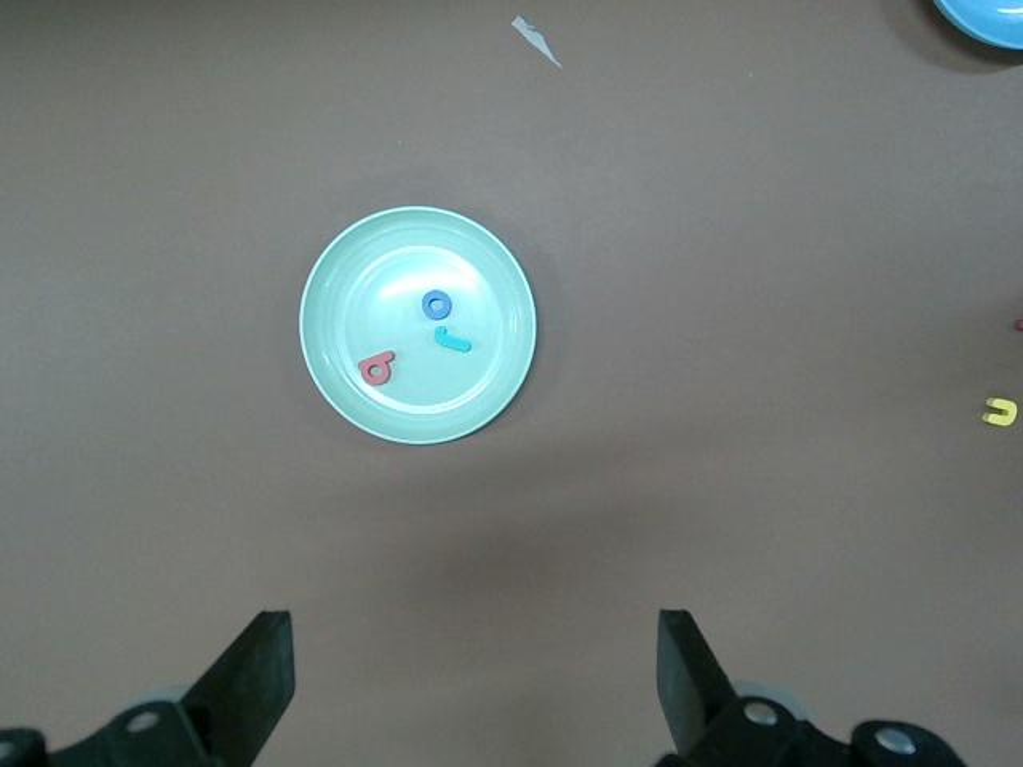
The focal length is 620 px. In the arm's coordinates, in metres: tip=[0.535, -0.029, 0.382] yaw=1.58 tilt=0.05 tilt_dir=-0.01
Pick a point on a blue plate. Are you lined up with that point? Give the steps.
Blue plate: pixel (417, 318)
Where the gripper would land: (505, 404)
Error right in the image ≈ -0.074 m
Error up in the image ≈ 0.073 m
Image right, in the arm's axes = (cos(yaw), sin(yaw)) = (cos(1.58), sin(1.58)) = (-0.009, 1.000)
Image up, in the arm's axes = (-sin(yaw), cos(yaw)) = (-1.000, -0.009)
Move = error right · image right + error up · image up = -0.074 · (-0.009, 1.000) + 0.073 · (-1.000, -0.009) = (-0.072, -0.075) m
New position = tip + move = (0.535, -0.029) + (-0.072, -0.075) = (0.463, -0.104) m
Length of the move = √((-0.072)² + (-0.075)²) = 0.104 m
Lined up (within 0.02 m)? 0.104 ≥ 0.02, so no
